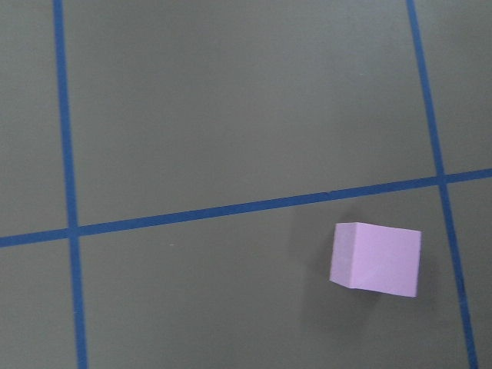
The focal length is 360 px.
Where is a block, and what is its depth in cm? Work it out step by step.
Position in the image: (377, 257)
Edge pixels: (332, 252), (418, 264)
Apparent size = sqrt((418 - 332)**2 + (264 - 252)**2) = 87 px
Physical size ~ 7.9 cm
Depth = focal length * physical size / apparent size = 360 * 7.9 / 87 = 32.7 cm
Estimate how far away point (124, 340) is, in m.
0.342
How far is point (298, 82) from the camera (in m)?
0.386
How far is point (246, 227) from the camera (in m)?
0.364
